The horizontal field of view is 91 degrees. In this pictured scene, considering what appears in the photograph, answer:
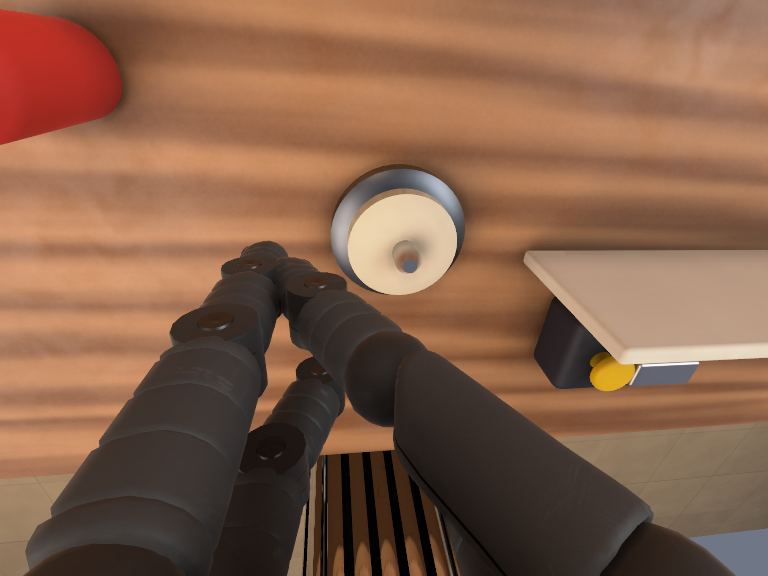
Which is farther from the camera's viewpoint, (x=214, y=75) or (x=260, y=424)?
(x=260, y=424)

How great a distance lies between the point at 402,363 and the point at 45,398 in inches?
16.85

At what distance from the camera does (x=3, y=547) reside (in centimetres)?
183.8

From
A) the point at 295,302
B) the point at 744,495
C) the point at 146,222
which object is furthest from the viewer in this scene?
the point at 744,495

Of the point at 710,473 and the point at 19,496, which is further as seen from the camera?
the point at 710,473

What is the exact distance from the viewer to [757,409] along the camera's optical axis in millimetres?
497

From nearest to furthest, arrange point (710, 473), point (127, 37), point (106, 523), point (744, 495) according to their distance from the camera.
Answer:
point (106, 523)
point (127, 37)
point (710, 473)
point (744, 495)

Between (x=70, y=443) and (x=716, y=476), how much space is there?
3265mm

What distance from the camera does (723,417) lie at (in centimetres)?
49.7

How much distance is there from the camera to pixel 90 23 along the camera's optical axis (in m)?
0.213

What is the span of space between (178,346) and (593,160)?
31.7cm

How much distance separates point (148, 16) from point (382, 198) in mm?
168

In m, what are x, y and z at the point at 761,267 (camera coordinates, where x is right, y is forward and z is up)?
(0.314, 0.313, 0.017)

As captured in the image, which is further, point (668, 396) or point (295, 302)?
point (668, 396)

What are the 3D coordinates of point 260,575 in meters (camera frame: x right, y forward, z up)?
(-0.023, 0.071, -0.054)

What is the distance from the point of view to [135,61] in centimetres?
22.4

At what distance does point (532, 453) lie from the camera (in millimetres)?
49

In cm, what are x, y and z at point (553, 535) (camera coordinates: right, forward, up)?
(1.9, 4.2, -2.7)

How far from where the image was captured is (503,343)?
1.245ft

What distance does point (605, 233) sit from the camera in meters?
0.327

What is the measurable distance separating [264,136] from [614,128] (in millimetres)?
254

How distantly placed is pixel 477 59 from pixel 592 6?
0.077m

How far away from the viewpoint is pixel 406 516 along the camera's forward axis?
0.573 meters
